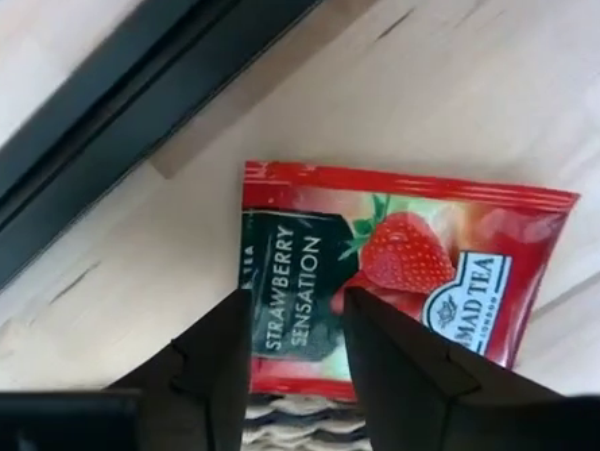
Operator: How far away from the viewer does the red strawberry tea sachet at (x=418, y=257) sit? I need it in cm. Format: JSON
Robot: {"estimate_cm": 10.2}
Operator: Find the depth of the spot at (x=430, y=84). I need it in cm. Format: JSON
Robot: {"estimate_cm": 9.8}
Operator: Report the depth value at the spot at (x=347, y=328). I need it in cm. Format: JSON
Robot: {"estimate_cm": 10.4}
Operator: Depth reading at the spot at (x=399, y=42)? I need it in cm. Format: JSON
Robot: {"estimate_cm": 9.5}
